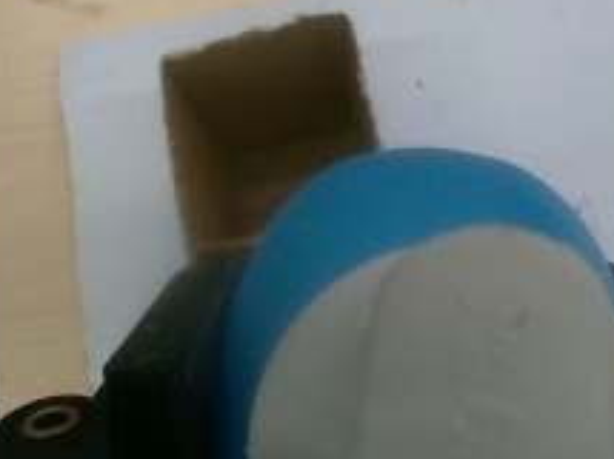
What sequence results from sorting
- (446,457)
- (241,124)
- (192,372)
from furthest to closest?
(241,124) > (192,372) > (446,457)

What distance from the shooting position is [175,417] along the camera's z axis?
2.85 inches

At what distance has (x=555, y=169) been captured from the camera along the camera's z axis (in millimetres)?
447

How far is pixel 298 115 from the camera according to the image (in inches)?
16.58

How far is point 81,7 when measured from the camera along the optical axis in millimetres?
534

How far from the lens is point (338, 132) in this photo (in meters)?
0.464

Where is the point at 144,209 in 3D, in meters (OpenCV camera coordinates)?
(-0.123, -0.015, 0.484)

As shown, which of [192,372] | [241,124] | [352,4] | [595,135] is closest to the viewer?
[192,372]

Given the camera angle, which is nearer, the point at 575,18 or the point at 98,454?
the point at 98,454

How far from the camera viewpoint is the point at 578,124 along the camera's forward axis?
0.451 metres

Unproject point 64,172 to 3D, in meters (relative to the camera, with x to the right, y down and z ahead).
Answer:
(-0.191, -0.044, 0.506)

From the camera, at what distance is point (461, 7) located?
480mm

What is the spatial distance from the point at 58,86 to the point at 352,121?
24.8cm

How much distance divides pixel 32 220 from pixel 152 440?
18.64 inches

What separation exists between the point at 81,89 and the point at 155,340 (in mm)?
479

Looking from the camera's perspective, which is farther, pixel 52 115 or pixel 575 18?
pixel 52 115

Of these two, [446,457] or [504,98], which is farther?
[504,98]

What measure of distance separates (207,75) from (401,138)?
0.177 m

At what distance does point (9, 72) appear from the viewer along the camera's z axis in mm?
531

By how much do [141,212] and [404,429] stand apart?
1.476 ft

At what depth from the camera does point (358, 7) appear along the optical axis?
49.0 centimetres

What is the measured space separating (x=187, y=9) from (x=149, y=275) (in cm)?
21.9

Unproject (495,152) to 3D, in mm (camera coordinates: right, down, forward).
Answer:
(140, -57, 454)
